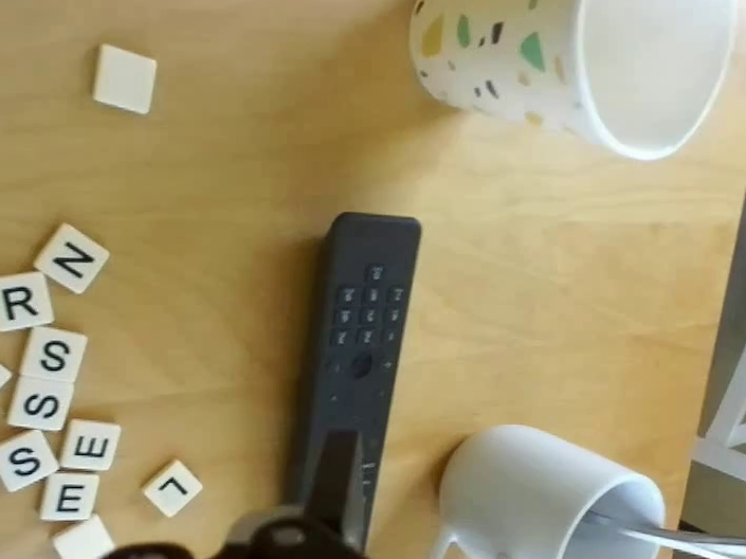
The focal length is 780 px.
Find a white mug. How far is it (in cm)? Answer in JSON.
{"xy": [528, 481], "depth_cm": 38.6}
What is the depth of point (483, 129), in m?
0.38
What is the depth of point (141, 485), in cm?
32.6
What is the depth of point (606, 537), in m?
0.41
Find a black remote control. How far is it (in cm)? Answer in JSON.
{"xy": [367, 253], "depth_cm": 32.9}
